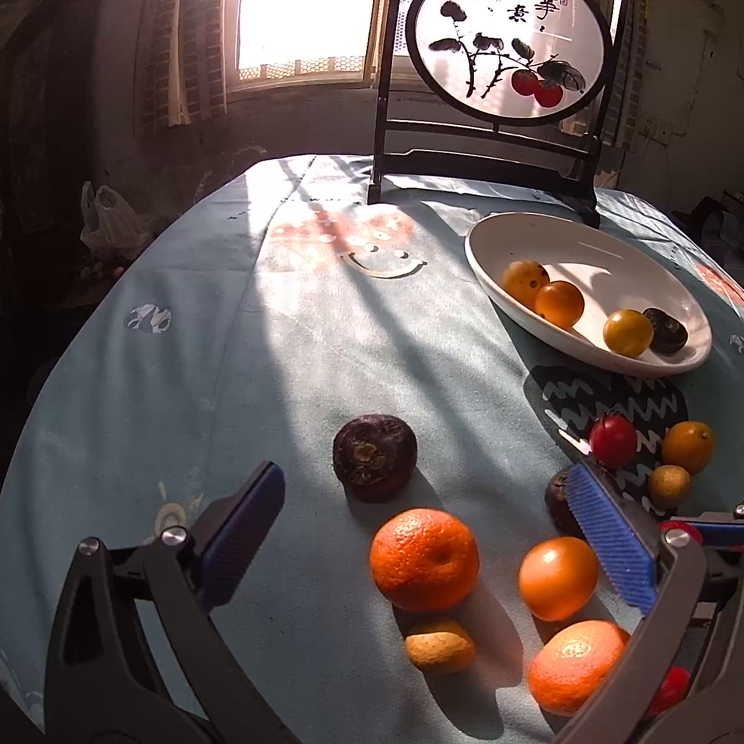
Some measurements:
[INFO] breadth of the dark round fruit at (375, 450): 40 mm
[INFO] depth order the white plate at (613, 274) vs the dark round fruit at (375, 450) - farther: The white plate
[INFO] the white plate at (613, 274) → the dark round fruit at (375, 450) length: 340 mm
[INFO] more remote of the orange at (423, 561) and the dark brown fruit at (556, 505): The dark brown fruit
